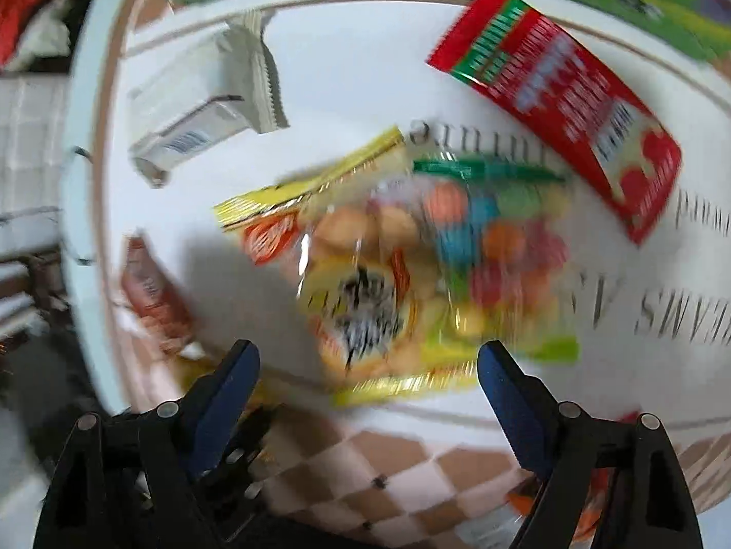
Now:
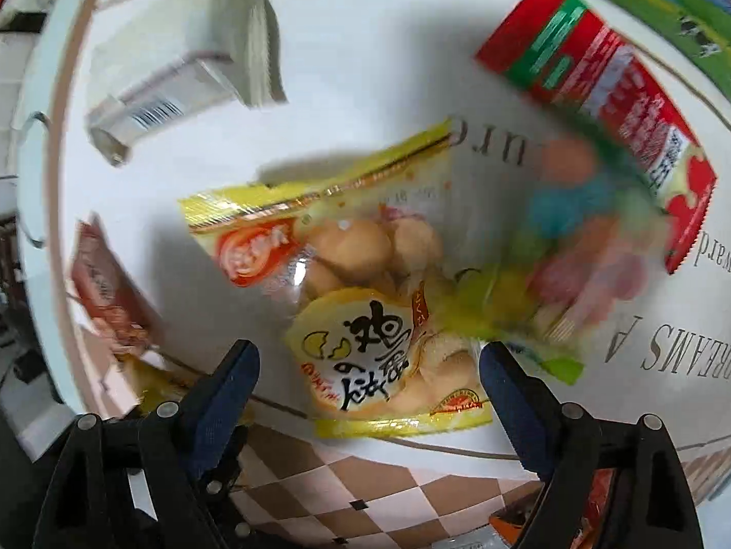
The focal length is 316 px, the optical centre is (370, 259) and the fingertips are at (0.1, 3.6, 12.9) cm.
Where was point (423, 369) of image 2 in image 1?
[415, 332]
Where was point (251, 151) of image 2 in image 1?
[265, 166]
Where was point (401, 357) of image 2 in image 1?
[391, 315]
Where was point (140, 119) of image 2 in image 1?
[175, 148]
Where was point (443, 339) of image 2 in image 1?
[432, 306]
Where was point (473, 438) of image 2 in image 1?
[475, 402]
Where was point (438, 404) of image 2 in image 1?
[433, 364]
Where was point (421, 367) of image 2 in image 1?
[413, 330]
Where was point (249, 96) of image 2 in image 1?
[259, 125]
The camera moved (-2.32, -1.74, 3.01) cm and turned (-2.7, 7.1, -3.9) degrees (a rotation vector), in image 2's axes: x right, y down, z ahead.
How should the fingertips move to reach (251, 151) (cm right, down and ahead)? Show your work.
Match in image 1: (265, 166)
Lens distortion: too large to triangulate
Depth by eye: about 13.4 cm
Right of the camera: about -5.6 cm
Down from the camera: about -5.0 cm
Offset = (right, down, depth) - fingertips = (-5.6, -5.0, 13.4) - (0.1, 3.6, 12.9) = (-5.7, -8.6, 0.5) cm
Between the fingers? no
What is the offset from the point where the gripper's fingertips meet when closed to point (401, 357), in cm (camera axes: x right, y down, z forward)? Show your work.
Match in image 1: (391, 315)
Lens distortion: small
With the camera's turn undone = (391, 315) rotated by (2.7, -7.1, 3.9) degrees = (348, 300)
Disparity in y = 300 - 357 = -57 px
Pixels from centre = 300 - 259 = 41 px
Depth = (focal length * move down - pixels from centre * move ahead) / disparity = (316 * (-1.74) - 41 * 3.01) / (-57) = (-549.84 - 123.41) / (-57) = -673.25 / (-57) = 11.8 cm
Right of the camera = (x - centre x) * depth / focal length = (401 - 370) * 11.8 / 316 = 1.2 cm
Down from the camera = (y - centre y) * depth / focal length = (357 - 259) * 11.8 / 316 = 3.7 cm
Offset = (right, down, depth) - fingertips = (1.2, 3.7, 11.8) - (0.1, 3.6, 12.9) = (1.1, 0.1, -1.1) cm
Between the fingers? yes
